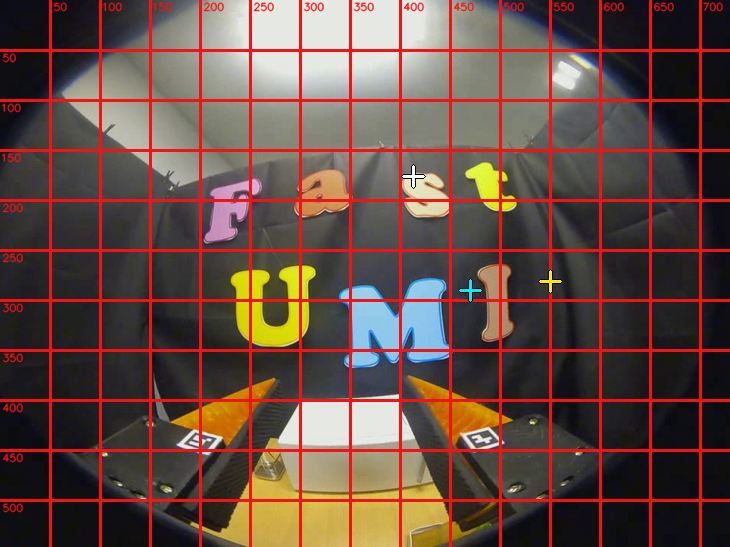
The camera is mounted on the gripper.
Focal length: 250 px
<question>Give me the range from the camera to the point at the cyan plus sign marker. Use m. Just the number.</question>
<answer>0.776</answer>
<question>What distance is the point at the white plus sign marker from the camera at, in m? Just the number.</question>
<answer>0.924</answer>
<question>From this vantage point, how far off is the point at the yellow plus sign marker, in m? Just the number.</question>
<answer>0.765</answer>
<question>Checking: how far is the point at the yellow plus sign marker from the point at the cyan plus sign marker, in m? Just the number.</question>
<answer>0.371</answer>
